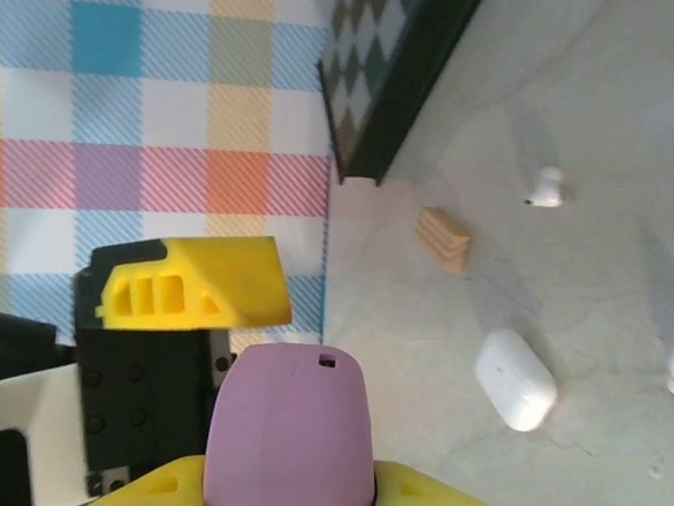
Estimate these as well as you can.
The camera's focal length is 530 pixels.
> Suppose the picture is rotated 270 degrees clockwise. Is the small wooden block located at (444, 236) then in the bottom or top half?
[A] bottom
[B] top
B
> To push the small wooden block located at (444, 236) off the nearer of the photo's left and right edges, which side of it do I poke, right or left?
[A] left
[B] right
A
